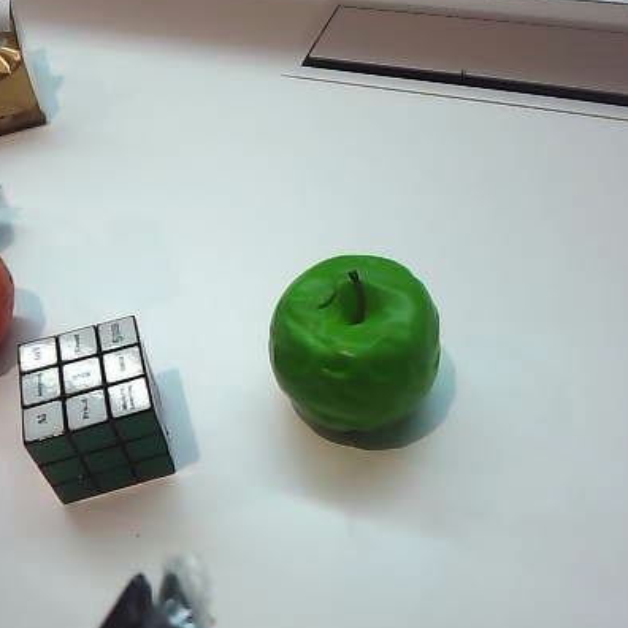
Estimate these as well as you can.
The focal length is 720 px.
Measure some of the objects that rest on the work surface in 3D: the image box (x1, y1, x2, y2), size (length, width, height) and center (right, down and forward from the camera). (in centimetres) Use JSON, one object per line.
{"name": "green apple", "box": [270, 255, 441, 446], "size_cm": [7.1, 6.7, 7.0], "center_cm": [1.8, 2.4, 34.3]}
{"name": "rubik's cube", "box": [19, 316, 174, 503], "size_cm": [5.8, 5.8, 5.8], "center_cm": [-10.1, 4.8, 33.5]}

